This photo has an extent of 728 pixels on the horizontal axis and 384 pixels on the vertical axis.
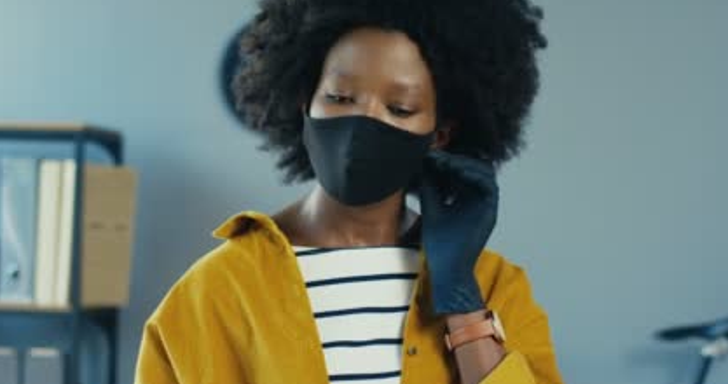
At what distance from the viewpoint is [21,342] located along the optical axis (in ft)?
9.86

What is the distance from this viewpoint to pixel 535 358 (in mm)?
1095

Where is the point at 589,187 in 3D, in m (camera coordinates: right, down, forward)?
(0.57, -0.01, 2.77)

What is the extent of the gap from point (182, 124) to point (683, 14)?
1.33 m

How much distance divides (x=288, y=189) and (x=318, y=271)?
5.99 ft

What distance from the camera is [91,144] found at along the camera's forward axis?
9.65 ft

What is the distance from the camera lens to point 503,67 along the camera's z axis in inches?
46.3

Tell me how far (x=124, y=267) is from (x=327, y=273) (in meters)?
1.77

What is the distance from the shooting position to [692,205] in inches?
108

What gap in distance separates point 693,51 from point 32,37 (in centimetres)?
175

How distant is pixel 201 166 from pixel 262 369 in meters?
1.95

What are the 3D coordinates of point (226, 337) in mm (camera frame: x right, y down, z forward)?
(-131, 139, 1044)

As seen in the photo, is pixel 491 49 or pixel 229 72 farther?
pixel 229 72

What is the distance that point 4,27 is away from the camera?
3007 millimetres

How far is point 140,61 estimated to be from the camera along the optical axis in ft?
9.69

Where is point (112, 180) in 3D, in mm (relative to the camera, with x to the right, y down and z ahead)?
(-621, -28, 2713)

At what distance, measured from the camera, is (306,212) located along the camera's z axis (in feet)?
3.72

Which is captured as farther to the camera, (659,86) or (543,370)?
(659,86)

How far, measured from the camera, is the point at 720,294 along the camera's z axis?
108 inches

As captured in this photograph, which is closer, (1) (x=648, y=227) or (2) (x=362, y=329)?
(2) (x=362, y=329)

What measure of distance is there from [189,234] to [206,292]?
1.92m
